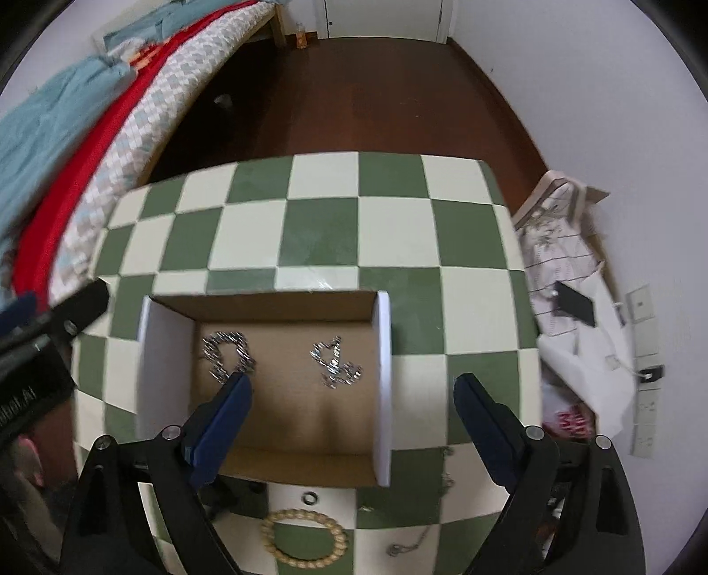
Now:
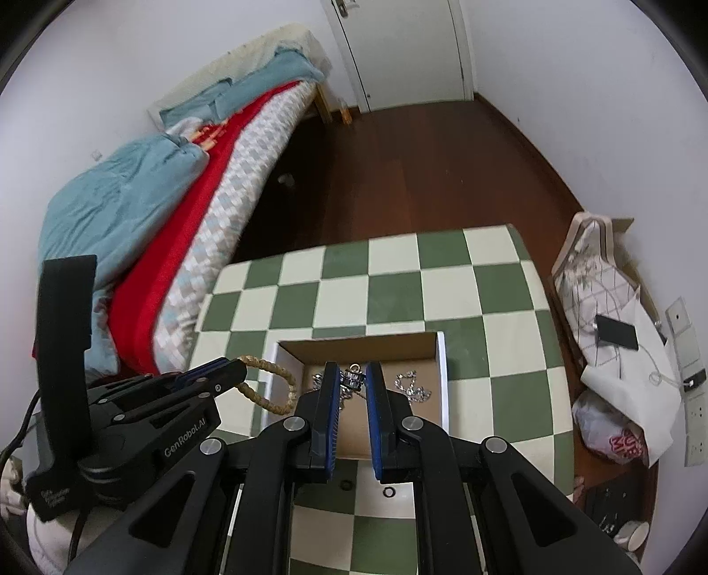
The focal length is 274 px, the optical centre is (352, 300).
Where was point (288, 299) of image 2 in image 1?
[184, 231]
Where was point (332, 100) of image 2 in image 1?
[290, 23]
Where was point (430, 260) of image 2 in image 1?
[373, 186]
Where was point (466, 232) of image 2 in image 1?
[424, 158]
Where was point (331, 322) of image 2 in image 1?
[232, 263]
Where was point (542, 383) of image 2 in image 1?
[512, 367]
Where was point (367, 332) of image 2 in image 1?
[279, 280]
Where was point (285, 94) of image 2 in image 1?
[237, 11]
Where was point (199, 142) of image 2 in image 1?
[136, 62]
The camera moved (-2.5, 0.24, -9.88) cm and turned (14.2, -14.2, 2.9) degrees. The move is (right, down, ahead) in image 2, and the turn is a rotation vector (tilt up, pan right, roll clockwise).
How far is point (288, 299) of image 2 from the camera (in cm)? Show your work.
Match in image 1: (184, 231)
Lens distortion: too large to triangulate
Estimated depth ≈ 41.2 cm
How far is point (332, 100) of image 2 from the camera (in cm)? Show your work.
Match in image 1: (290, 23)
Lens distortion: too large to triangulate
Estimated depth ≈ 169.8 cm
